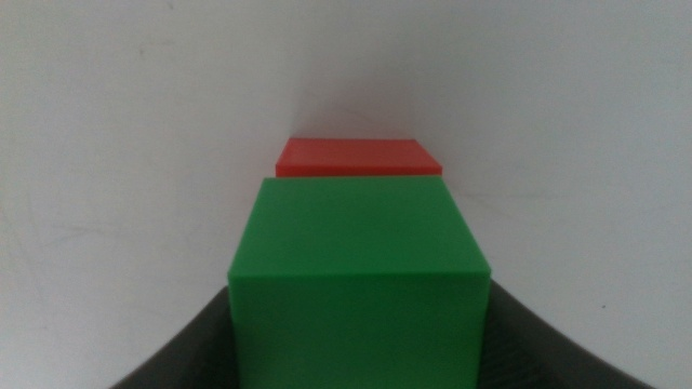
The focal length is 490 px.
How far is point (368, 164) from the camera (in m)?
0.155
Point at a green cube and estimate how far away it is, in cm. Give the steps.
Location: (357, 275)
Endpoints: (228, 282), (490, 282)
Apparent size = 490 − 228 = 262 px
Real size ≈ 5.1 cm
Depth = focal length × real size / apparent size = 490 × 5.1 / 262 = 9.5 cm
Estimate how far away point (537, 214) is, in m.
0.205
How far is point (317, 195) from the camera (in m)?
0.130
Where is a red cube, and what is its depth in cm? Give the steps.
Location: (359, 159)
Endpoints: (279, 157), (434, 157)
Apparent size = 434 − 279 = 155 px
Real size ≈ 5.3 cm
Depth = focal length × real size / apparent size = 490 × 5.3 / 155 = 16.8 cm
